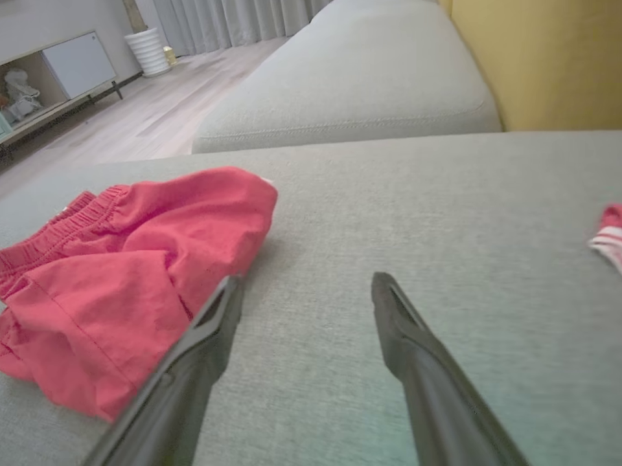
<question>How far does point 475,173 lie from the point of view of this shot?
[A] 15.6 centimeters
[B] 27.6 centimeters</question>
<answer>B</answer>
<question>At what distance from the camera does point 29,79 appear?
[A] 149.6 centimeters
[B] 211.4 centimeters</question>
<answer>B</answer>
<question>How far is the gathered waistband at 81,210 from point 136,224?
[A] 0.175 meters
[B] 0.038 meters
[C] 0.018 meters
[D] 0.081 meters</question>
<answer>B</answer>
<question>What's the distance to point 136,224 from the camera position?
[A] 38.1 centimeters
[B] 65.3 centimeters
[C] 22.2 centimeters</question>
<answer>C</answer>
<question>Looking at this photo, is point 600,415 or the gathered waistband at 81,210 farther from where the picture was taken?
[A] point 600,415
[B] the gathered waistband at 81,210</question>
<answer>B</answer>
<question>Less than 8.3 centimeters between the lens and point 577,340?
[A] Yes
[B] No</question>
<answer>B</answer>
